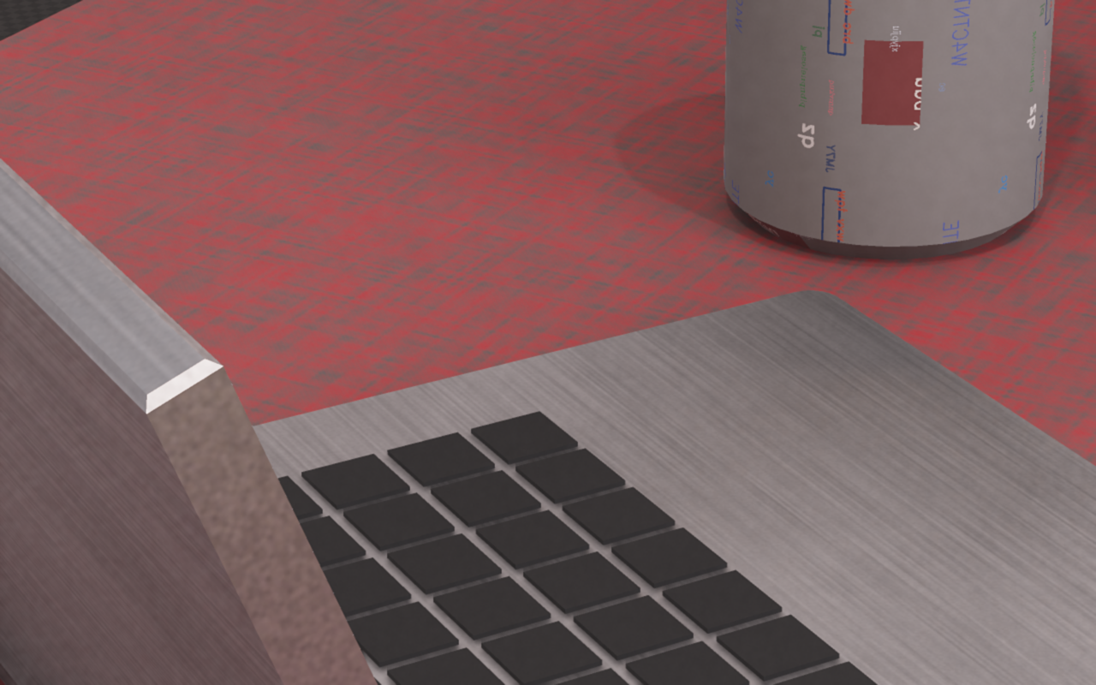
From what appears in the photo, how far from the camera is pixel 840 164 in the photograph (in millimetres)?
766

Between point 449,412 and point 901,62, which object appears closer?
point 449,412

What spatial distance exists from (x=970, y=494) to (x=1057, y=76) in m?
0.264

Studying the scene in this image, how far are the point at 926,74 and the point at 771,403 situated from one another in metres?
0.108

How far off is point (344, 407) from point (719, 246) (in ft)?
0.448

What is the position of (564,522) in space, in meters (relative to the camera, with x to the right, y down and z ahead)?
(0.003, 0.035, 0.640)

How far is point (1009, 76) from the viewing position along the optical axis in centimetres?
76.4

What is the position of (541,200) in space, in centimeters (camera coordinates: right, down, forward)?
(-0.2, -3.5, 81.3)

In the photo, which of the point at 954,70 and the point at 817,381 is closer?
the point at 817,381

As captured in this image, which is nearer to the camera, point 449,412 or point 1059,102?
point 449,412

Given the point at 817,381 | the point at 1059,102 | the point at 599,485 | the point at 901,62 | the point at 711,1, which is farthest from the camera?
the point at 711,1

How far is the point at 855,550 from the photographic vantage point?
0.630 meters

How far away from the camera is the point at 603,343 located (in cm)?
71.2

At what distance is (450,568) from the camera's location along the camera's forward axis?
2.041ft

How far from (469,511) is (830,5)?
17.3 centimetres

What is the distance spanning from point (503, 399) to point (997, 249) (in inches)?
6.08

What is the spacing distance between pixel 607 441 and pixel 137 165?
211 millimetres

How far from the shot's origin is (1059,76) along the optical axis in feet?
2.910

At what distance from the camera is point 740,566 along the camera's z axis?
624 millimetres

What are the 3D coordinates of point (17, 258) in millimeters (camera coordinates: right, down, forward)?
(-51, -8, 317)

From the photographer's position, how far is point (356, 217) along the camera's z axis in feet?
2.639

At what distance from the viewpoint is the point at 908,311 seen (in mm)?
754

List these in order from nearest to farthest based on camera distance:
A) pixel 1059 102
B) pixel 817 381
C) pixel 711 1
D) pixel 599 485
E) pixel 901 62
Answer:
1. pixel 599 485
2. pixel 817 381
3. pixel 901 62
4. pixel 1059 102
5. pixel 711 1
